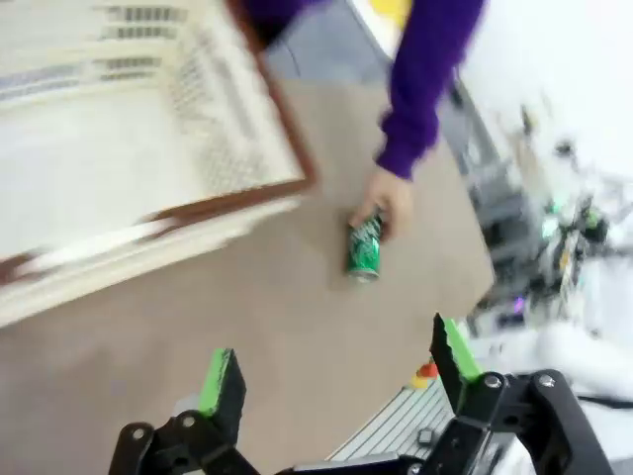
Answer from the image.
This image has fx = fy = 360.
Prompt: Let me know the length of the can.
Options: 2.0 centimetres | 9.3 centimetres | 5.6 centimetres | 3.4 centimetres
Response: 9.3 centimetres

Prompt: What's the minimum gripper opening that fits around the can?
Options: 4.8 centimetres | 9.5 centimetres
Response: 4.8 centimetres

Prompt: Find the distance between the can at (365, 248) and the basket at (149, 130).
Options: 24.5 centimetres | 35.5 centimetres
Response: 35.5 centimetres

